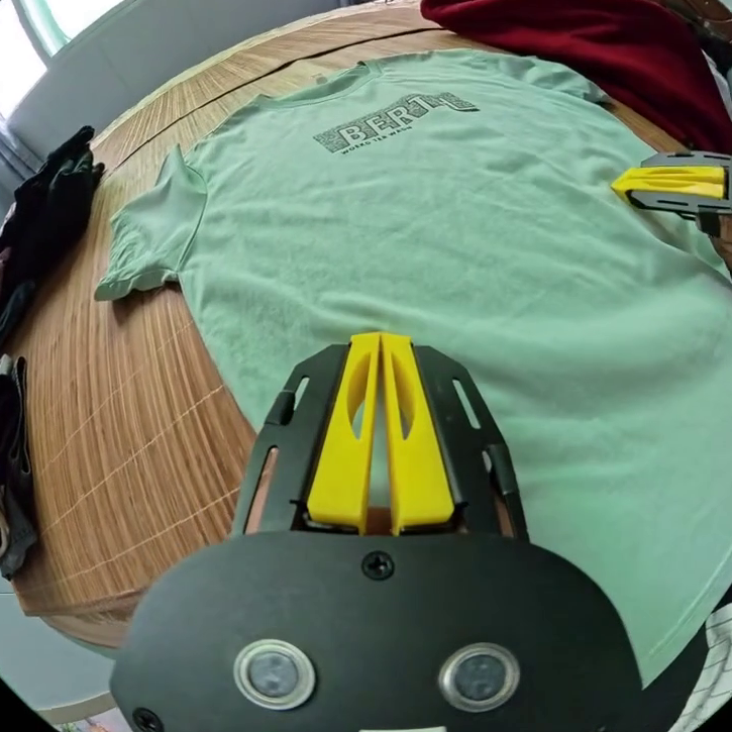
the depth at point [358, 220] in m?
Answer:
Approx. 0.246 metres
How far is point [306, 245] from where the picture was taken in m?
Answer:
Approx. 0.245 metres
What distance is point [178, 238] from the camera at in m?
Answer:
Approx. 0.275 metres
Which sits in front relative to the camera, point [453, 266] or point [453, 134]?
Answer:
Point [453, 266]
